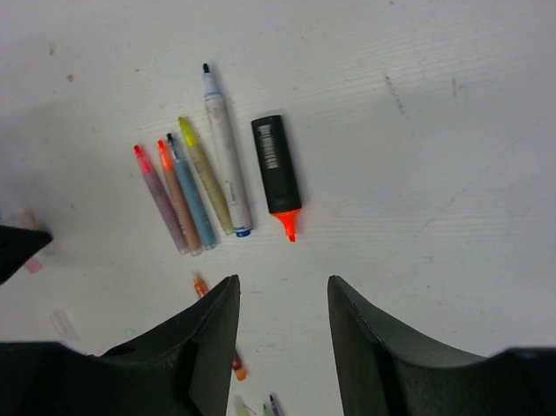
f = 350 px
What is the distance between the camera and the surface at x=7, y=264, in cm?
32.7cm or so.

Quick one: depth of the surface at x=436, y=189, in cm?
The depth is 24.6cm.

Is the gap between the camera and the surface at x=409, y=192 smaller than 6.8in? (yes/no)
no

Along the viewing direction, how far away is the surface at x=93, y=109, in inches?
It's about 12.3in away.

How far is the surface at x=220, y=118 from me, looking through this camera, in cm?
26.8cm or so.

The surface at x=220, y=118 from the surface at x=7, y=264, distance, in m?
Looks like 0.250m.

